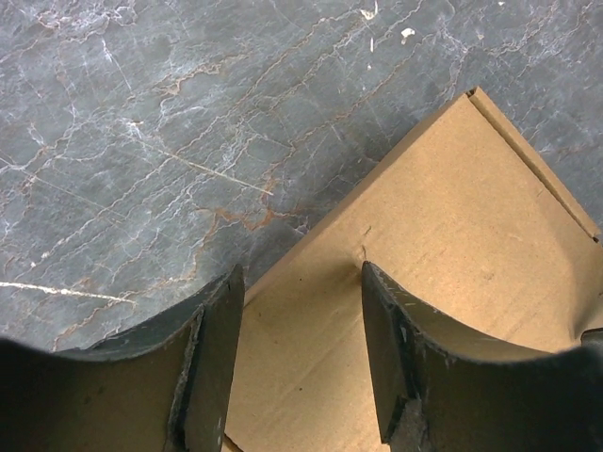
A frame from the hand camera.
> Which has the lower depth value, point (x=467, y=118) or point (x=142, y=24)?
point (x=467, y=118)
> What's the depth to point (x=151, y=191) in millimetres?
190
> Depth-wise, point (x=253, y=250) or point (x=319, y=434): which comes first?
point (x=319, y=434)
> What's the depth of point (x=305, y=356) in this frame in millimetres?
149
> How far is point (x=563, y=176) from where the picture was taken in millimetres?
225
